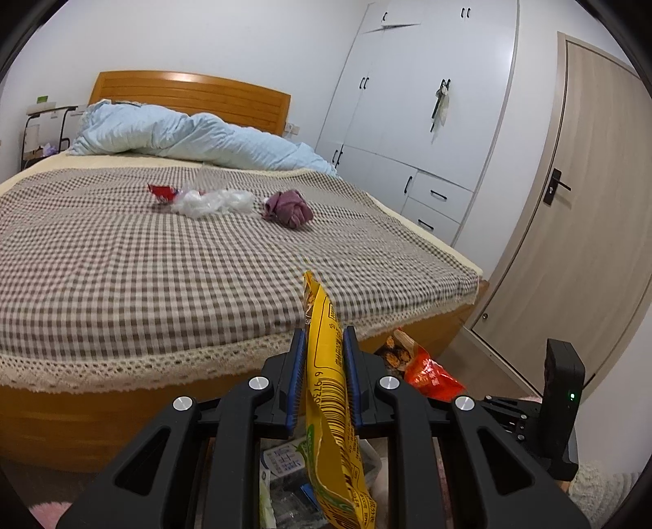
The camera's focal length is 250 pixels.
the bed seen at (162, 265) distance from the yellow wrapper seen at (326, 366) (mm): 251
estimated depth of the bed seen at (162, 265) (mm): 254
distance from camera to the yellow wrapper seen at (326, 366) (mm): 97
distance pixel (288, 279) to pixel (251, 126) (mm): 2008
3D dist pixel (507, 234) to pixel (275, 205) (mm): 1176
